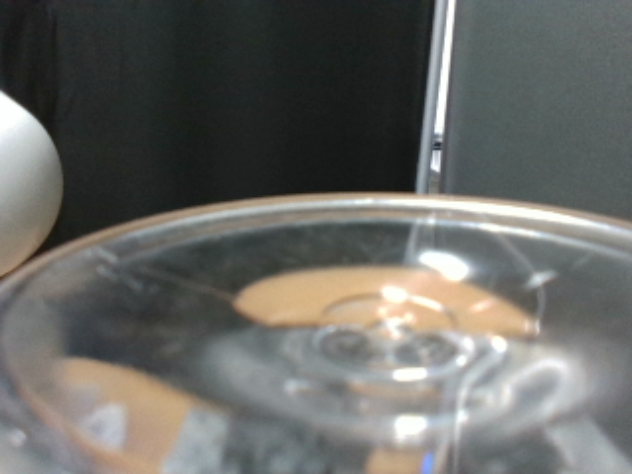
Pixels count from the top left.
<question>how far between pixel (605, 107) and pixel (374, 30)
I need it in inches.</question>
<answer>Roughly 11.7 in</answer>
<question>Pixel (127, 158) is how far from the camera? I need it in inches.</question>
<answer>Roughly 26.8 in</answer>
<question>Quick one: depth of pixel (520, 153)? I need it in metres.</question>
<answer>Roughly 0.593 m</answer>
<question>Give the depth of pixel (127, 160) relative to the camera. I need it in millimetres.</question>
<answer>Roughly 681 mm</answer>
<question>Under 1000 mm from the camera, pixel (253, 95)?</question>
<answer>Yes</answer>
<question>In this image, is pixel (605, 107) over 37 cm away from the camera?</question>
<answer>Yes</answer>
